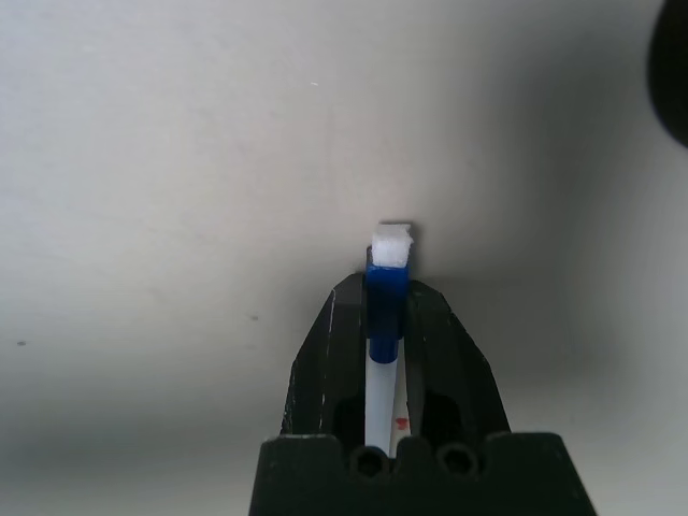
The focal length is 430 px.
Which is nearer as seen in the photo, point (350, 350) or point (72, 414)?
point (350, 350)

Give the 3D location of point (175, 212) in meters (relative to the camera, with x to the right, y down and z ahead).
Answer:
(-0.044, -0.012, 0.113)

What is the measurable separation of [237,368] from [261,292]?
3.0 cm

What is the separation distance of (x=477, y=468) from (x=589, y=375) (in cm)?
9.5

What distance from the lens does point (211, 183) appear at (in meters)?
0.11

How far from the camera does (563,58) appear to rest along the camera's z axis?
9.5 cm

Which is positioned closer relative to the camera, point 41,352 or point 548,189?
point 548,189

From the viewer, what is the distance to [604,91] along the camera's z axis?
0.321 ft

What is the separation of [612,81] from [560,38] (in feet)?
0.05

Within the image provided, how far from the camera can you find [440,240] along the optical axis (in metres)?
0.12

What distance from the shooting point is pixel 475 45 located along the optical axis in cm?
9.4

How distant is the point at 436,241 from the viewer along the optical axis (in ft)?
0.38

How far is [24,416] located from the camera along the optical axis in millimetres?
146

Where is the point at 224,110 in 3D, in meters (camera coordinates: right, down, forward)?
(-0.028, -0.035, 0.101)

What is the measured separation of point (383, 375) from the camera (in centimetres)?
13.3

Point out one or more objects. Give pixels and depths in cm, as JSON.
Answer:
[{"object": "blue-and-white pen", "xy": [387, 311], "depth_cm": 11.8}]

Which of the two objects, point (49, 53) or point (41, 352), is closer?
point (49, 53)
